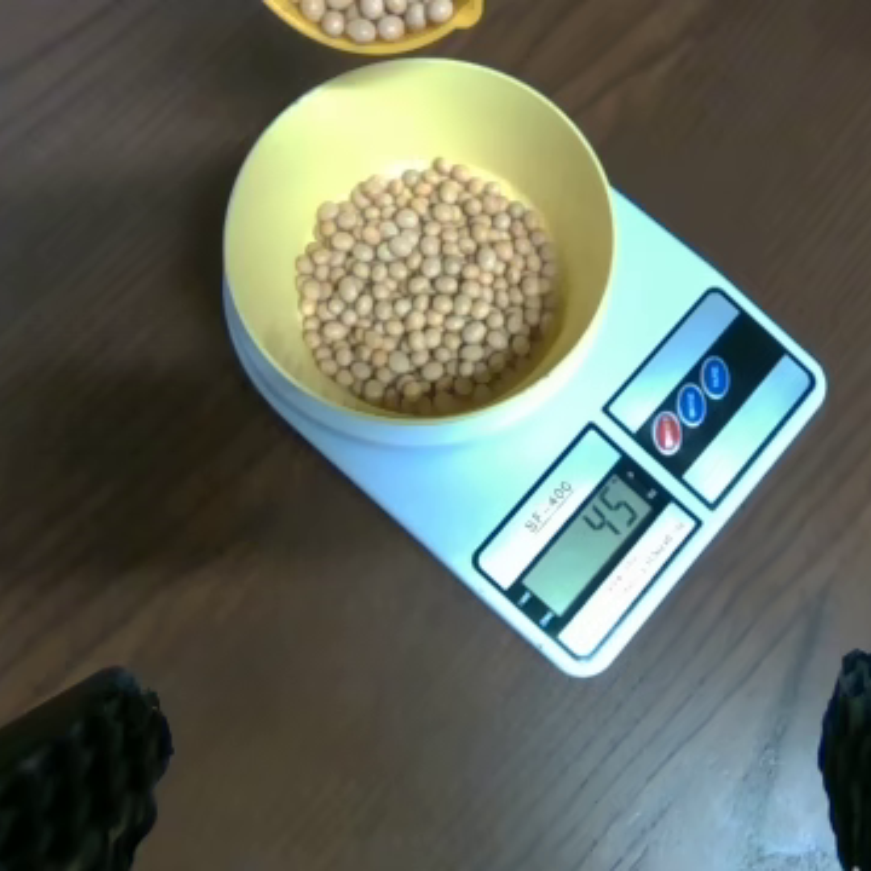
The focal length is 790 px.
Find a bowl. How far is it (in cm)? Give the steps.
Position in the image: (402, 112)
Edge pixels: (223, 250), (615, 250)
Apparent size = 615 − 223 = 392 px
Real size ≈ 12.3 cm
Depth = focal length × real size / apparent size = 790 × 12.3 / 392 = 24.8 cm
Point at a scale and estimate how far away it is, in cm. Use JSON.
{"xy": [569, 509], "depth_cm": 28.5}
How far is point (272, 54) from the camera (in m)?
0.347
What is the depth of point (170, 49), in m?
0.346
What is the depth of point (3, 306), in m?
0.316
